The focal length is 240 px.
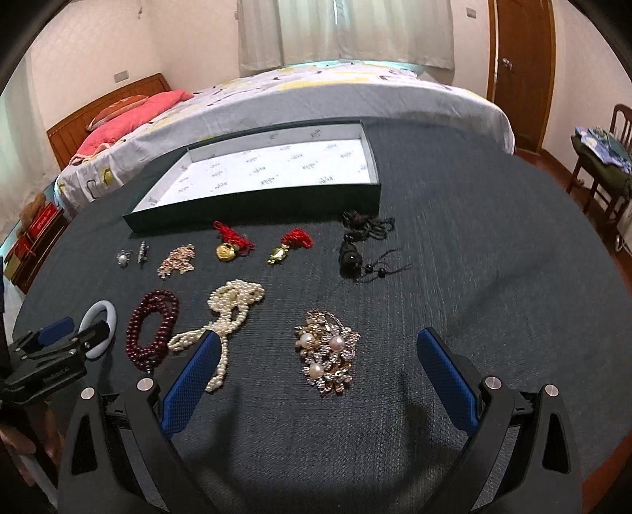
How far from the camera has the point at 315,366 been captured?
5.26 inches

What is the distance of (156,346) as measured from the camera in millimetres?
148

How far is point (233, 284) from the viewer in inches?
7.22

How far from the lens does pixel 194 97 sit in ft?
3.936

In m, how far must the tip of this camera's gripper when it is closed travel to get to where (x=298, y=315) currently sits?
0.042

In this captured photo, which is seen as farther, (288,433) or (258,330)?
(258,330)

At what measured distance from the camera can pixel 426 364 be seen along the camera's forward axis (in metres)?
0.098

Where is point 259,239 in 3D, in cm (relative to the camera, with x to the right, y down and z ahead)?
(-5.7, -2.5, 22.5)

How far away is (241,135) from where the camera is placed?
366 mm

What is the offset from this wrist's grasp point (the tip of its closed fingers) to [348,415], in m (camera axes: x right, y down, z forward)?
(0.016, 0.050, -0.009)

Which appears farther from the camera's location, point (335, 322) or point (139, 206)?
point (139, 206)

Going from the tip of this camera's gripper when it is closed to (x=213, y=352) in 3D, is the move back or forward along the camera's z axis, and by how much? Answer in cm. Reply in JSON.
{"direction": "back", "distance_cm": 2.9}

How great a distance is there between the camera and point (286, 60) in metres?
1.341

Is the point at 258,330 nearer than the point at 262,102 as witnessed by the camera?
Yes

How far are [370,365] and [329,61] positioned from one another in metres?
1.974

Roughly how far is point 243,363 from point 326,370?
0.057 m

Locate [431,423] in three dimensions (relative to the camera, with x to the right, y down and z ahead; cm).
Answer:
(6.5, 9.2, 10.8)

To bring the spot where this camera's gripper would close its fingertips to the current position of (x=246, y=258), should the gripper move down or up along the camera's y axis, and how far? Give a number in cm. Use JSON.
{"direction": "up", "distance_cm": 4.2}

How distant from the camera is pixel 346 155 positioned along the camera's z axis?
0.320 m

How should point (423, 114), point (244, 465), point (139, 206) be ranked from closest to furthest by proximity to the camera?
point (244, 465)
point (139, 206)
point (423, 114)

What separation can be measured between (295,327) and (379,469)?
0.359 ft

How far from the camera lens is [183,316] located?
0.579ft

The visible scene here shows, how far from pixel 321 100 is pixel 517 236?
509 mm

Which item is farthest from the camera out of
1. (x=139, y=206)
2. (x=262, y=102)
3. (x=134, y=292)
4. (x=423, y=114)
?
(x=262, y=102)

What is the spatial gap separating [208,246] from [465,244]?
0.814ft

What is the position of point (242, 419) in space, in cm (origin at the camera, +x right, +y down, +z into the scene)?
(-4.7, 9.6, 12.2)

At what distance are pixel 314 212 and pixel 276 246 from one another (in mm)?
51
